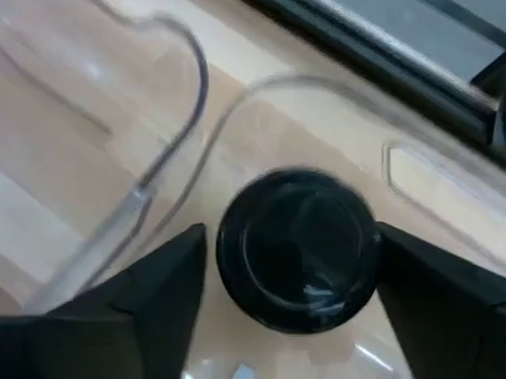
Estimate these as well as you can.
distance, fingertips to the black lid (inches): 0.7
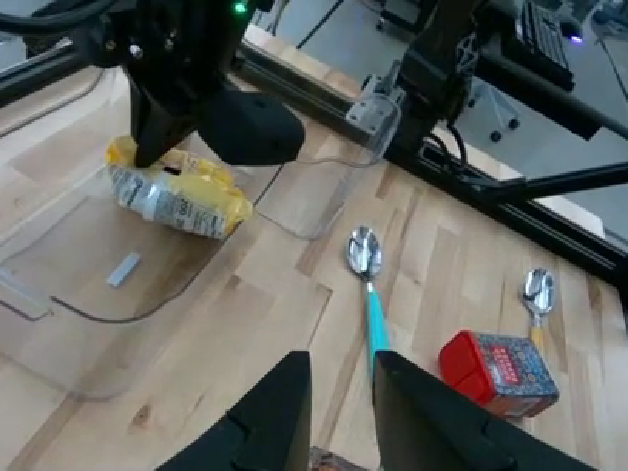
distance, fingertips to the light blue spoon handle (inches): 14.0
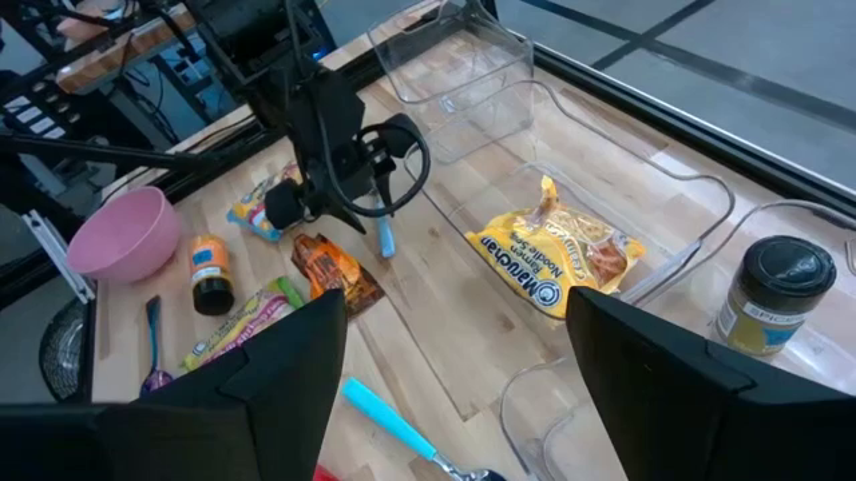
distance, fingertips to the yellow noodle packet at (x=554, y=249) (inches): 11.6
